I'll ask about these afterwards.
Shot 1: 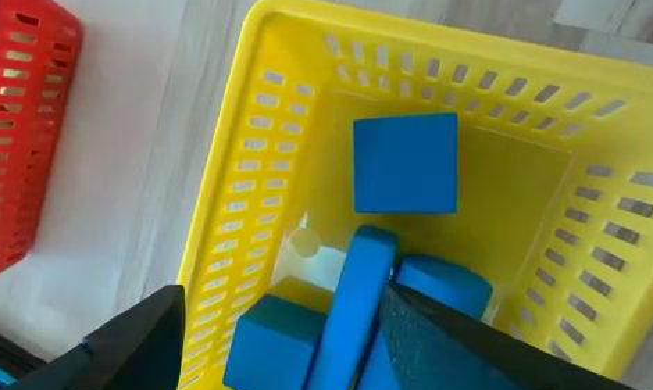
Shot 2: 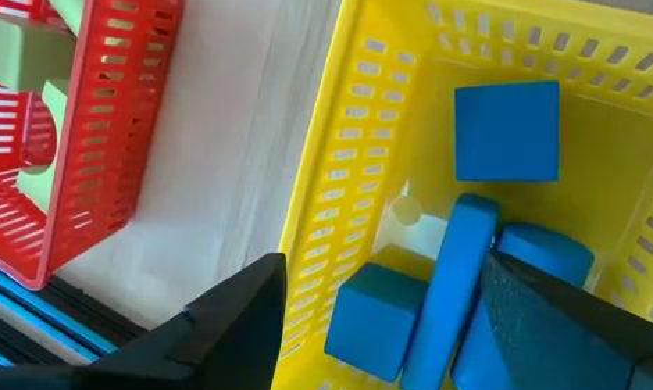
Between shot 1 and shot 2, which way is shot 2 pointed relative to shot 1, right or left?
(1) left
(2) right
(1) left
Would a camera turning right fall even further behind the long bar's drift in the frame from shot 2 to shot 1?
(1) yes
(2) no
(1) yes
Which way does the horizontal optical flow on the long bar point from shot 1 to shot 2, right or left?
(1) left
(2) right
(2) right
